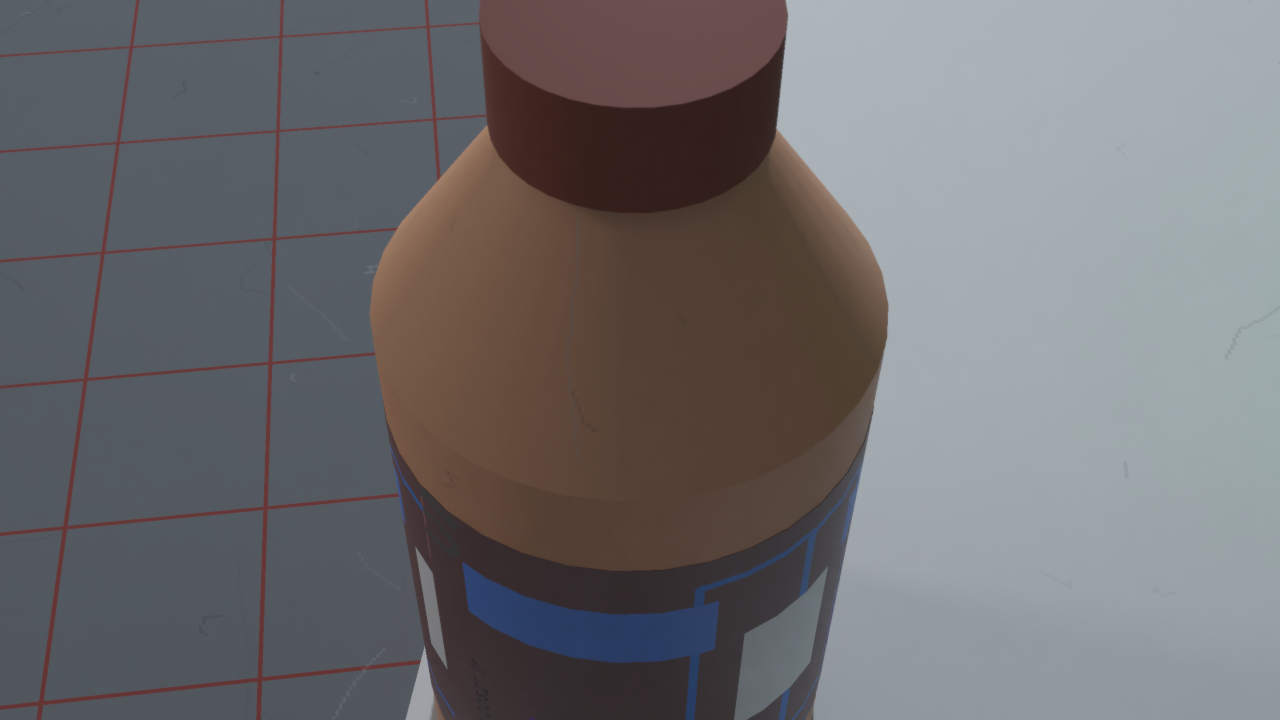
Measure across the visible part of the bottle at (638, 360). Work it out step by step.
Real span ≈ 5.6 cm
Edges: (376, 360), (882, 360)
Span in the image = 882 - 376 = 506 px
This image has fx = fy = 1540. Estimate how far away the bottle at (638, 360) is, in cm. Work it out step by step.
Distance from the camera = focal length * real span / span in the image = 1540 * 5.6 / 506 = 17.0 cm
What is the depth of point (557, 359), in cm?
15.6
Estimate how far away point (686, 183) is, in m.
0.147
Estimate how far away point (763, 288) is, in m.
0.158
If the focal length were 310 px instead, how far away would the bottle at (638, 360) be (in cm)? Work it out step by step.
Distance from the camera = focal length * real span / span in the image = 310 * 5.6 / 506 = 3.4 cm
